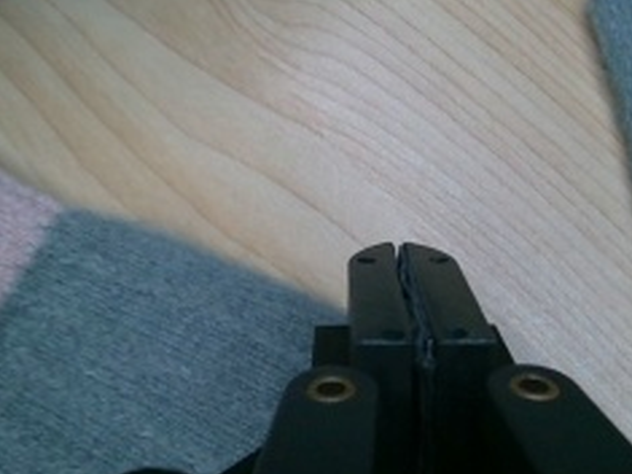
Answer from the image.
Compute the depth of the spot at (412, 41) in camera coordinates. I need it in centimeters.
around 15.1 centimeters
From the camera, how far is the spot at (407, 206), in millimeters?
around 135 millimeters
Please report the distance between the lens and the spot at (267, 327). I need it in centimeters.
around 11.6 centimeters
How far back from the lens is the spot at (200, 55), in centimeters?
around 15.1 centimeters
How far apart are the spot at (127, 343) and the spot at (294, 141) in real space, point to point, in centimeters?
around 5.9 centimeters
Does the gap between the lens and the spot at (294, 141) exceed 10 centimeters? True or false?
true
